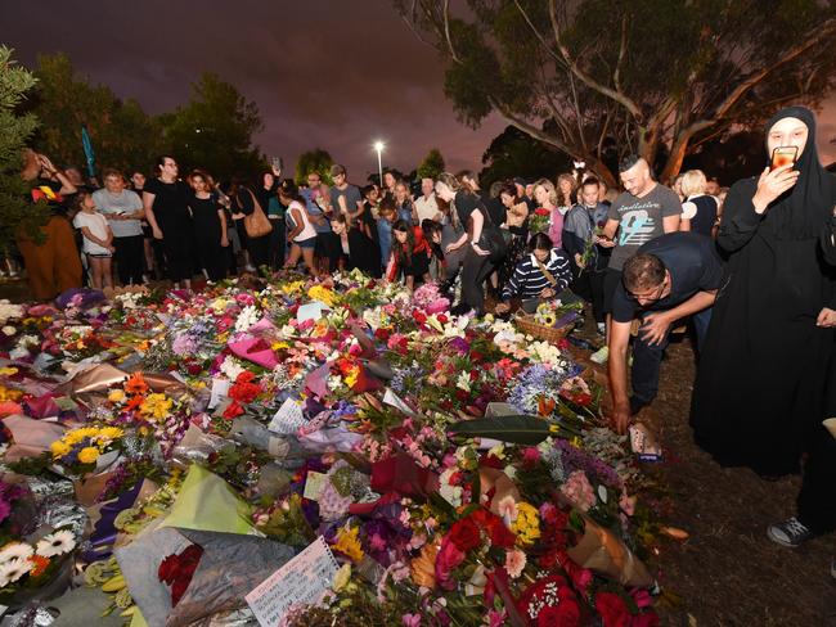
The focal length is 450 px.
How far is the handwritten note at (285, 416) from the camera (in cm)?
239.1
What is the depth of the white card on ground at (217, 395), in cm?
267.8
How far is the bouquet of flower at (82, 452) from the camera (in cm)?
226.8
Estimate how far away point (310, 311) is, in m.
3.320
